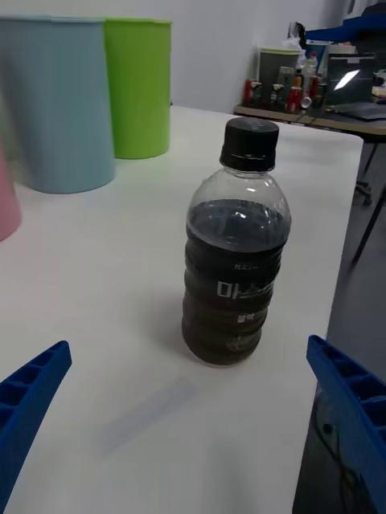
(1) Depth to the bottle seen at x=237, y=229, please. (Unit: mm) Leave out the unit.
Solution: 184
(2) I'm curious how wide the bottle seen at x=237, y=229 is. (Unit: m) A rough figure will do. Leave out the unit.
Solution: 0.06
